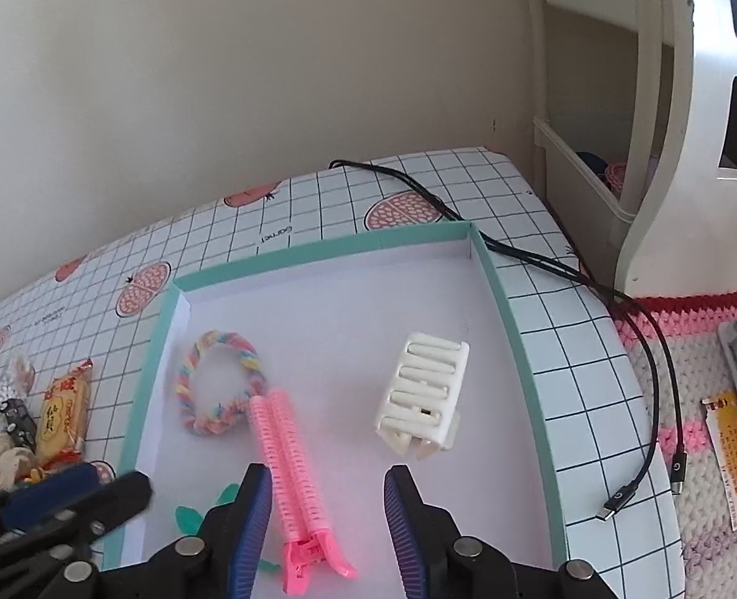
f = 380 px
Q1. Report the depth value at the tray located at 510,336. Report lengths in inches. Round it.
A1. Around 8 inches.

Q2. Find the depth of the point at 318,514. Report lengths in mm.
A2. Its depth is about 150 millimeters.

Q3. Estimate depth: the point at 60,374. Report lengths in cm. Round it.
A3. Roughly 28 centimeters from the viewpoint.

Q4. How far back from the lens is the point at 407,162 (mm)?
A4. 382 millimeters, roughly.

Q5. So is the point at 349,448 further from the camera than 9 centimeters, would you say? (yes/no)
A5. Yes.

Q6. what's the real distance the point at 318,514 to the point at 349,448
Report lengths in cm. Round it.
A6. Around 5 centimeters.

